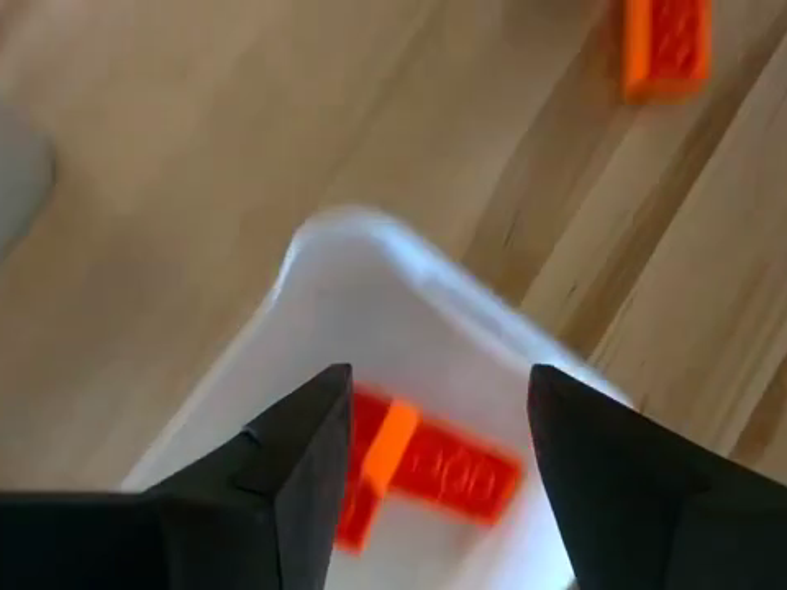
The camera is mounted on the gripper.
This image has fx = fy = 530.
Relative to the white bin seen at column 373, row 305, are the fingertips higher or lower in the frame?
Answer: lower
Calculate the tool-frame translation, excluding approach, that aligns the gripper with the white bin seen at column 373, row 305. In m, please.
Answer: left 0.024 / down 0.033
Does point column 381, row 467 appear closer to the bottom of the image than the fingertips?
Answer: yes
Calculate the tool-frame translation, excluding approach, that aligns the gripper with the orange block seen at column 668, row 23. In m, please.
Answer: right 0.119 / up 0.094
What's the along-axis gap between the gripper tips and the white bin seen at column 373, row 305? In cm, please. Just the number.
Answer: 13.8
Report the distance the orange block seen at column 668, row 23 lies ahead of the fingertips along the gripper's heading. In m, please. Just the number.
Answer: 0.189
